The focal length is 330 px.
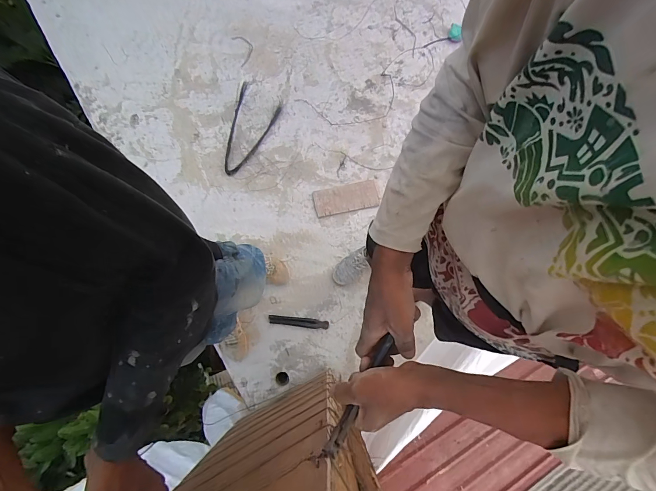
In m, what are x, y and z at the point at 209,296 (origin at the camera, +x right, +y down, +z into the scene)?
(-0.157, 0.068, 0.437)

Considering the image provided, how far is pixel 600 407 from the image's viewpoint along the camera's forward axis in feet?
1.036

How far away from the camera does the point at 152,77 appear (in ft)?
5.289

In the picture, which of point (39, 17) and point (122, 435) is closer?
point (122, 435)

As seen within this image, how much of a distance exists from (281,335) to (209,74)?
130.2 centimetres

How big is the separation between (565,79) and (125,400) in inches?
21.09

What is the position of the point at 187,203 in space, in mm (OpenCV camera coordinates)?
(-620, -187, 1464)

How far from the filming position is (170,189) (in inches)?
57.65

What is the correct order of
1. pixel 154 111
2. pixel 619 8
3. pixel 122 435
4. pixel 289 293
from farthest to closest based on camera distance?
pixel 154 111 > pixel 289 293 > pixel 122 435 > pixel 619 8

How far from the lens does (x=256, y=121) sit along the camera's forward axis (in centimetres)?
160.5

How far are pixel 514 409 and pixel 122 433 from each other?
435mm

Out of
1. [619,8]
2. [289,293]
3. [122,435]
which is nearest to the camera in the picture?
[619,8]

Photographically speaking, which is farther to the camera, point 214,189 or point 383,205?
point 214,189

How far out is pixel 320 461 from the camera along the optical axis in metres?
0.410

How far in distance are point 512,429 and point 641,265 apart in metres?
0.223

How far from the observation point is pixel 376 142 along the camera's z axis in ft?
5.176

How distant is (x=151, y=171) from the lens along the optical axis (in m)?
1.494

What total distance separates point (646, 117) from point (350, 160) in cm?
140.1

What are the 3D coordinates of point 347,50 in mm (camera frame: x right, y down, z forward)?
(100, -1004, 1700)

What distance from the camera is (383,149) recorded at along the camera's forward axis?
157.1cm

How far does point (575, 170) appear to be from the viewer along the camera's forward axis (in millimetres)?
234

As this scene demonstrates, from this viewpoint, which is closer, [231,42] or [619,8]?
[619,8]

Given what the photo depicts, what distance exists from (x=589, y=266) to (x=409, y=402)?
233 millimetres
